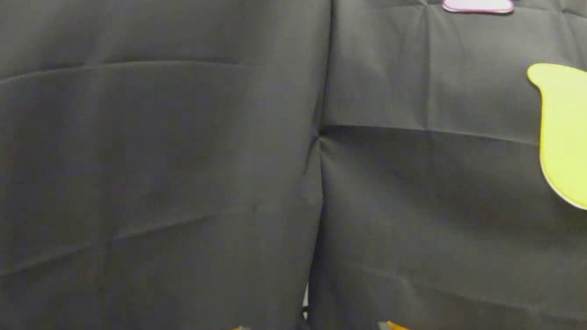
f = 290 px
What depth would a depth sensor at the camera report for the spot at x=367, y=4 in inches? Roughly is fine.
27 inches
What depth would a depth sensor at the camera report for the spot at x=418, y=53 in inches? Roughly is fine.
24 inches
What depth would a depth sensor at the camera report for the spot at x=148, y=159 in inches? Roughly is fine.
22 inches
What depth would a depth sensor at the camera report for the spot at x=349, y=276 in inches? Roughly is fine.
30 inches
